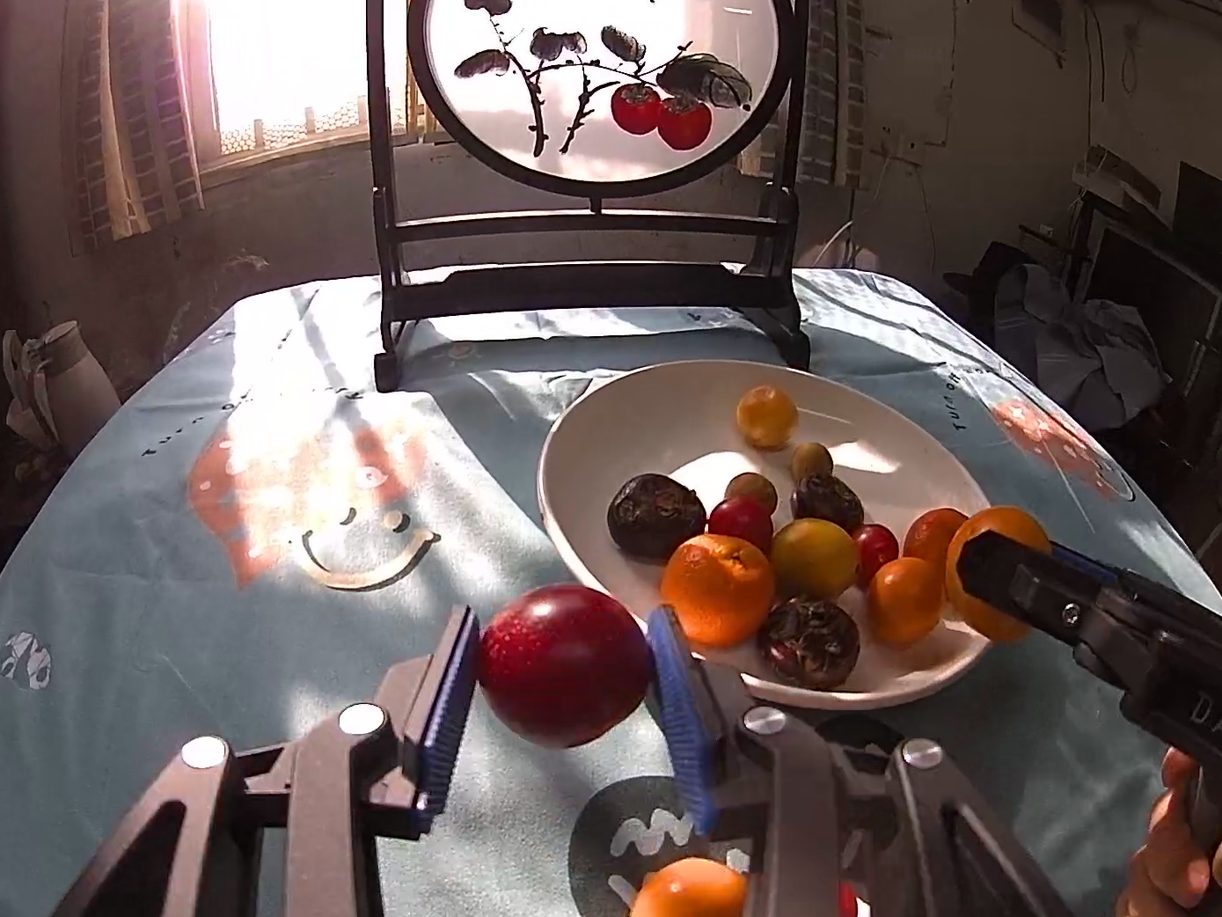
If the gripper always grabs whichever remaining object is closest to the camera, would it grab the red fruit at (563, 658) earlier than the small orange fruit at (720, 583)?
Yes.
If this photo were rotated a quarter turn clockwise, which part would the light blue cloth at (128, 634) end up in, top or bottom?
Top.
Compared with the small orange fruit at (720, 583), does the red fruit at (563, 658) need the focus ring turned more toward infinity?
No.
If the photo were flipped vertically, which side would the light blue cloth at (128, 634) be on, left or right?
Left.
